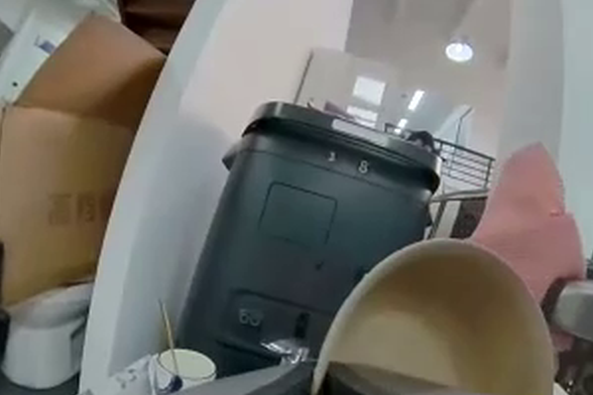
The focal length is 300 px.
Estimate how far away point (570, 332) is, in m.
0.128
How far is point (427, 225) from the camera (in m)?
0.773
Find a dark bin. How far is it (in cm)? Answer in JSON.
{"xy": [324, 195], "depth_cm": 67.4}
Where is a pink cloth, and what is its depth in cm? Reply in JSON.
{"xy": [526, 227], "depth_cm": 13.5}
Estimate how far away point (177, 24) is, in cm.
183.6
